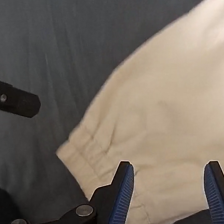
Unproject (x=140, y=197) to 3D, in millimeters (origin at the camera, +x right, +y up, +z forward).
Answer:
(20, -67, 169)

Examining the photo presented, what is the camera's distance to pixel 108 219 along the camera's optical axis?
76mm

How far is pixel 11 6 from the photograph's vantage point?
485 millimetres

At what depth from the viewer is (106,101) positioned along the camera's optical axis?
23.3 cm

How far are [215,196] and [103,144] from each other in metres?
0.130

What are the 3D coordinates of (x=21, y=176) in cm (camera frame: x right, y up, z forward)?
(-10.8, -7.3, 24.4)

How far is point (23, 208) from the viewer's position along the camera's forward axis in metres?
0.225

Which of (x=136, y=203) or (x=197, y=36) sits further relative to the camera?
(x=197, y=36)

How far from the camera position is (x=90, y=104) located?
245 millimetres

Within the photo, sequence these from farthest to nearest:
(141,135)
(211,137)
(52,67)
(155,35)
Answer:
(52,67)
(155,35)
(141,135)
(211,137)

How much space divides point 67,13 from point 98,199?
33.5cm

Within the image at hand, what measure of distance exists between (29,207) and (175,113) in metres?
0.181

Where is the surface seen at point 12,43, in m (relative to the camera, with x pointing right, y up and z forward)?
(-0.192, 0.121, 0.386)

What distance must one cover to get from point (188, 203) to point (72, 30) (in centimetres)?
27.8

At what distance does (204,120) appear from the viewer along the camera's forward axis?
170 millimetres

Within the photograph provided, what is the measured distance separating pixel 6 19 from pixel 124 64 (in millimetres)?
374

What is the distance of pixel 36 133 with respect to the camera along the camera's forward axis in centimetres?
26.0

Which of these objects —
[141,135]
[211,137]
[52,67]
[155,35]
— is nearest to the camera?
[211,137]

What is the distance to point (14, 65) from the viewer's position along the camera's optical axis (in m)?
0.346

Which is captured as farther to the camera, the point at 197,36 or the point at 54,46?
the point at 54,46

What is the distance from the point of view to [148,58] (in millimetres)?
226

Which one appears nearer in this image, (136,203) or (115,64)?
(136,203)

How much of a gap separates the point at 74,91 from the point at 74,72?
0.089ft
